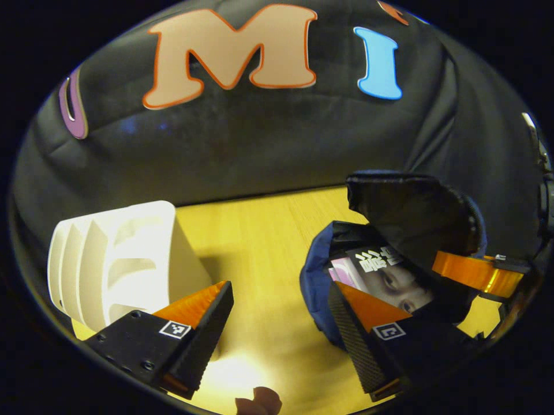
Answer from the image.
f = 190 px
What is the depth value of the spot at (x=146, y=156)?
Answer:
29.9 centimeters
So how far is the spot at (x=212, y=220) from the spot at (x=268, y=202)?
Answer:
15.6 centimeters
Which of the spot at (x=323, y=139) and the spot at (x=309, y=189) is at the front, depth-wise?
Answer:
the spot at (x=323, y=139)
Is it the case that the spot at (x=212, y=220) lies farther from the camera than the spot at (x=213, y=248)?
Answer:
yes
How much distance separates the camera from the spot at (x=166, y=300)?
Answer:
13.0 centimeters
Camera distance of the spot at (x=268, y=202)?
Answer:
49.0 centimeters
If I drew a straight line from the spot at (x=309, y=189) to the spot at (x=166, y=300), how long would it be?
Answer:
47.5 centimeters
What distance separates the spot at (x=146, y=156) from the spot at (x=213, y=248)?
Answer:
26.9 centimeters
